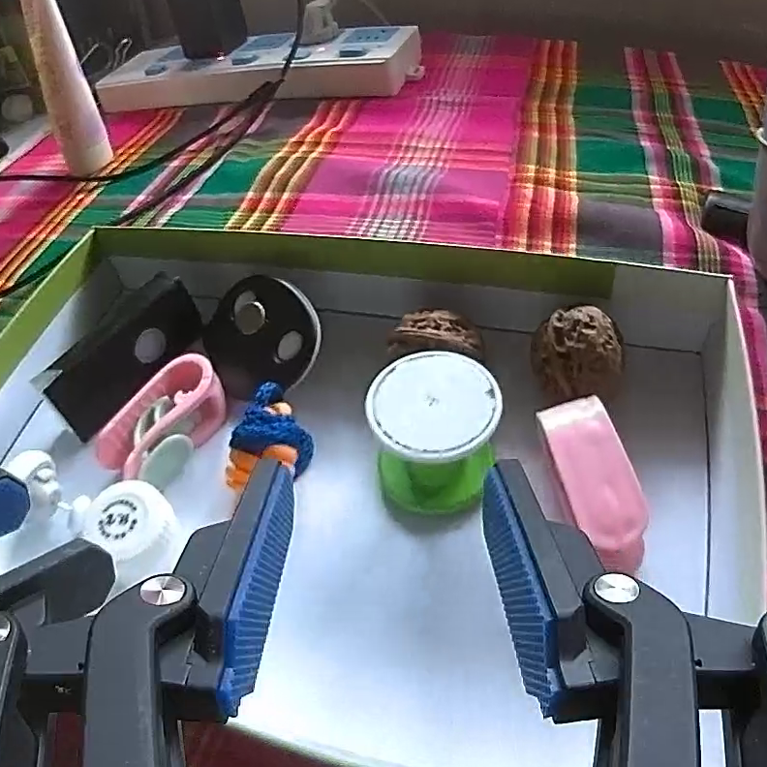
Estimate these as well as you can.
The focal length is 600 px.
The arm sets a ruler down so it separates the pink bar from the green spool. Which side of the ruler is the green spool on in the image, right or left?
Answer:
left
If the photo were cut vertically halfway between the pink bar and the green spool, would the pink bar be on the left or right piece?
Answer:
right
